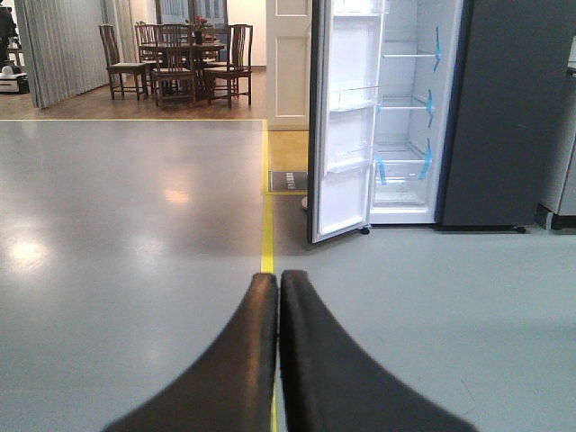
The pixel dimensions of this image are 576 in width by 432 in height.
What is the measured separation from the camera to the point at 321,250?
6.871 ft

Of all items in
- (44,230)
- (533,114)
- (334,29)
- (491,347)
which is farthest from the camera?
(44,230)

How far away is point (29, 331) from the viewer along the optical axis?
5.128 feet

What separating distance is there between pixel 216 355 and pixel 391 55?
8.453ft

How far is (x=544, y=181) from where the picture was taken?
2.34 m

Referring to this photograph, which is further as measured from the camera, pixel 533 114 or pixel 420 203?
pixel 420 203

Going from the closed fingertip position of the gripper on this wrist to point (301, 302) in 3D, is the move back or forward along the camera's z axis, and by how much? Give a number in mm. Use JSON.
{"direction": "back", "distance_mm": 23}

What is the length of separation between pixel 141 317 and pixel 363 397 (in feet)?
5.57

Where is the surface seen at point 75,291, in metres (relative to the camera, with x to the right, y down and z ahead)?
(-0.811, 0.380, 1.799)

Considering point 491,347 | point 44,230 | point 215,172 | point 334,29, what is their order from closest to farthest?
1. point 491,347
2. point 334,29
3. point 44,230
4. point 215,172

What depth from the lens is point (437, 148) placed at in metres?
2.19

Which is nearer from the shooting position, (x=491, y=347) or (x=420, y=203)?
(x=491, y=347)

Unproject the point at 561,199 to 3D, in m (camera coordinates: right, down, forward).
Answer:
(1.413, 0.014, 2.230)

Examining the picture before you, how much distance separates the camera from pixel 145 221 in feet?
7.96

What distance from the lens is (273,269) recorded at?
1930 millimetres

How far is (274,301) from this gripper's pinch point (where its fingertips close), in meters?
0.02

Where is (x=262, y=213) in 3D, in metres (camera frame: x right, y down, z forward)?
(-0.084, 0.098, 2.508)

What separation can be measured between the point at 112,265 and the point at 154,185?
1.07 m

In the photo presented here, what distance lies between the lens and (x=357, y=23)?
1815mm

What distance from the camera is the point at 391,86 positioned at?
2.51 metres

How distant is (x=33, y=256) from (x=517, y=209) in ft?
7.66

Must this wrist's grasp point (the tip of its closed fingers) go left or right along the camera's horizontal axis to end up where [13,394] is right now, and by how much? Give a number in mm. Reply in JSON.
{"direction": "left", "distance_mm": 763}

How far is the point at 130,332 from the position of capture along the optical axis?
154.7cm

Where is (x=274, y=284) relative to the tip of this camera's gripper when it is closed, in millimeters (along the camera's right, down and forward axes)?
(-1, -8, -8)

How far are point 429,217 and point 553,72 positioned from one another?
0.86 metres

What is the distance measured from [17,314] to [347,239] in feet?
4.70

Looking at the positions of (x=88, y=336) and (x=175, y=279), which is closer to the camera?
(x=88, y=336)
